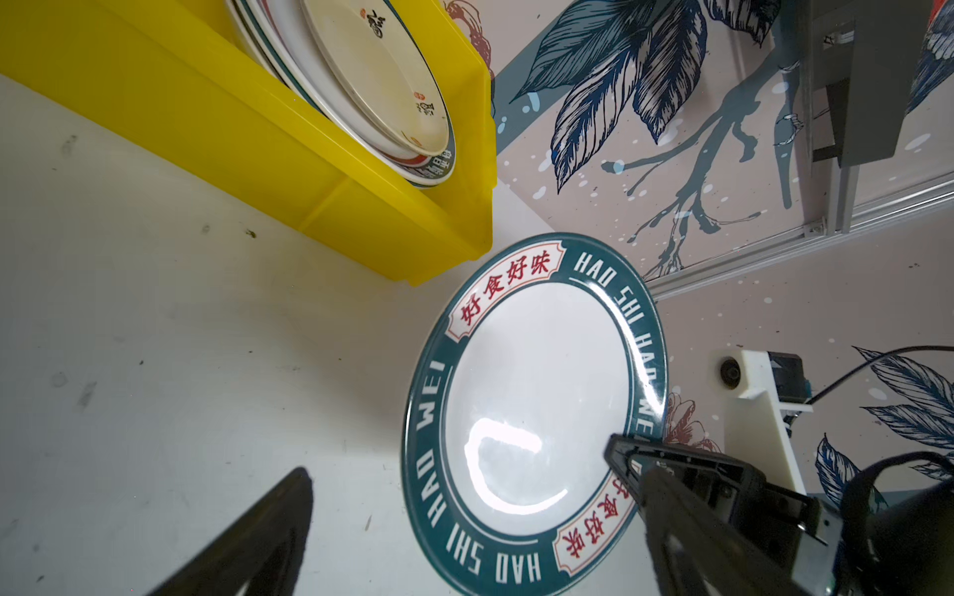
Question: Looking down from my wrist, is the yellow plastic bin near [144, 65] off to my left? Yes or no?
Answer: yes

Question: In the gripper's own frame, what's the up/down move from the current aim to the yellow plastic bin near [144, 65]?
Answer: up: 10 centimeters

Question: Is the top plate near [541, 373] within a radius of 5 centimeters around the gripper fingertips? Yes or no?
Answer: no

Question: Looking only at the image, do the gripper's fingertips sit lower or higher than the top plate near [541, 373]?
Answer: lower

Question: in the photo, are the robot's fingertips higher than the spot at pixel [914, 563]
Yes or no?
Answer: yes

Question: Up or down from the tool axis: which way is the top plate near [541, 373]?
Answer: down

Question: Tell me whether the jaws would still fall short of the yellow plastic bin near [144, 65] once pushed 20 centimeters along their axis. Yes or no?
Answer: no

